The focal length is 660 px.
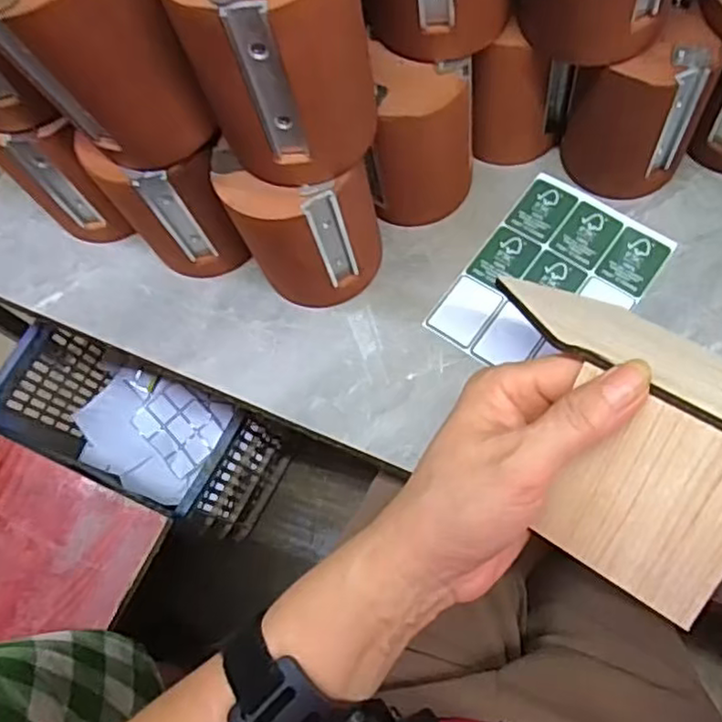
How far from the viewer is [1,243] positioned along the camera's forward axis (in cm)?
48.8

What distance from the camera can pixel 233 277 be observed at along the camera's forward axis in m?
0.450

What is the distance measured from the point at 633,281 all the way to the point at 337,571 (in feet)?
0.851

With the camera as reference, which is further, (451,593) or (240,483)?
(240,483)

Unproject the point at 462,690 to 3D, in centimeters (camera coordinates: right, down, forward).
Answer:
(6.2, 19.8, 38.6)

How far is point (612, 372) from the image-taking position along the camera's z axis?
25.2cm

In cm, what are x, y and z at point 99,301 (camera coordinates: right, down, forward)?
(-17.2, -3.9, 45.5)

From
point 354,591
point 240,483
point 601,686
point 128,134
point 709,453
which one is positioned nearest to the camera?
point 709,453

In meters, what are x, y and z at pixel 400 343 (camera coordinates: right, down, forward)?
(0.026, -0.011, 0.409)

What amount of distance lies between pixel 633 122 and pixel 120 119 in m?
0.272

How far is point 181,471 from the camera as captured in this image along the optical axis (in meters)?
1.042

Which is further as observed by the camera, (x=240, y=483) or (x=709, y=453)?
(x=240, y=483)

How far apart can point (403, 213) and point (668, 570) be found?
26.4 cm

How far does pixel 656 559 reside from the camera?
0.263m

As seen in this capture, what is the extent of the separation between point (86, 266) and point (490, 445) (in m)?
0.333

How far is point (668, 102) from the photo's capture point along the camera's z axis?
13.52 inches

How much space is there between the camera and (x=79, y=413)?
109.7cm

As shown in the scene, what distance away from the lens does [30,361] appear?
99.2 cm

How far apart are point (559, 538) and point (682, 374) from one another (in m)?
0.090

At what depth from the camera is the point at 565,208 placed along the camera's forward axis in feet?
1.398

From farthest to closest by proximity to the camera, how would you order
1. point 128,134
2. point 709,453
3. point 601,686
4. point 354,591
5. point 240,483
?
point 240,483
point 601,686
point 128,134
point 354,591
point 709,453

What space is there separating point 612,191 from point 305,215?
0.216 m

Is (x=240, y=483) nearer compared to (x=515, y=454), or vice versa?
(x=515, y=454)
